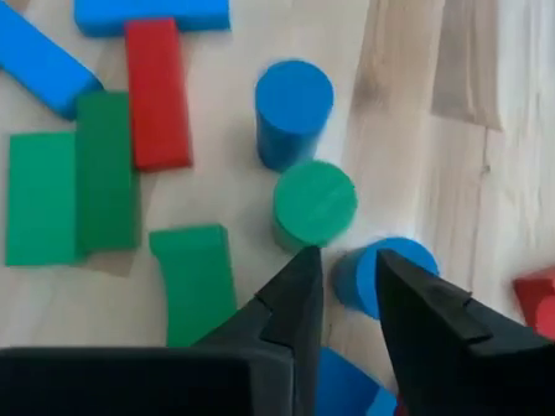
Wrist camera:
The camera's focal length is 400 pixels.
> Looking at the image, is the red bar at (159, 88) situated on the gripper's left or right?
left
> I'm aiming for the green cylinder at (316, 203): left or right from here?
left
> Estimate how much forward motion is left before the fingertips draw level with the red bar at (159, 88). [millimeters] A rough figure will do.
100 mm
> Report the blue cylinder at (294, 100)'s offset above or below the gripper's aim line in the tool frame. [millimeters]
up: 36 mm
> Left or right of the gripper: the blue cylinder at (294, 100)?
left
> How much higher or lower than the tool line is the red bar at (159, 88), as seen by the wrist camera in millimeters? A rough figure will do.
up: 36 mm
